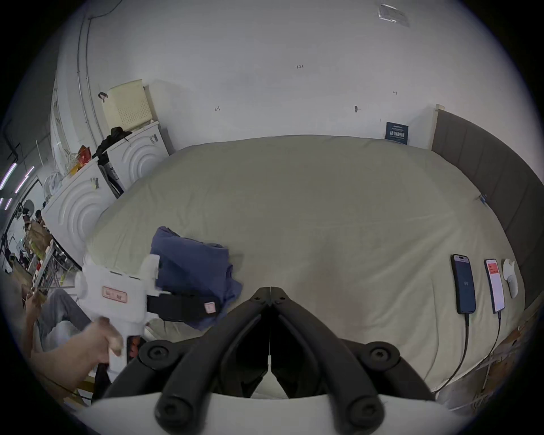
1. The surface at (149, 144) vs the surface at (412, 186), which is nearer the lens?
The surface at (412, 186)
2. What's the distance from my viewpoint to the surface at (323, 225)? Answer in mm.
352 millimeters
3. Estimate the distance from the camera to the surface at (218, 101). Answer in mm.
943 millimeters
4. depth of the surface at (260, 262)
Answer in mm.
308 millimeters
5. what depth is the surface at (163, 209) at
Answer in mm.
509 millimeters
